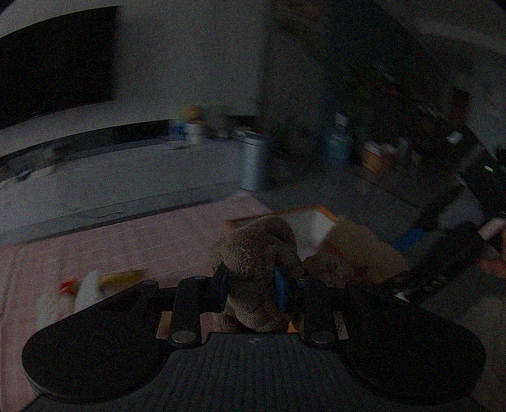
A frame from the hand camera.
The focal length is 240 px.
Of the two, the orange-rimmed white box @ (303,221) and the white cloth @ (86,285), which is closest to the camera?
The white cloth, I think.

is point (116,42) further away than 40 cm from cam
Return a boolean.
true

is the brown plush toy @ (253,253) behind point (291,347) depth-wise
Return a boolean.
true

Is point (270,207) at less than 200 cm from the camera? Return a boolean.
true

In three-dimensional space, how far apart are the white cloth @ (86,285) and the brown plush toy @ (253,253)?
I'd say 28.4 cm.

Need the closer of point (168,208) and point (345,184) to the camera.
Point (168,208) is closer.

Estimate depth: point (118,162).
The depth is 127.6 cm.

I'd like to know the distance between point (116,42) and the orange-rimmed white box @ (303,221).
About 153.7 cm apart.

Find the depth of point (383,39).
220.0 cm.

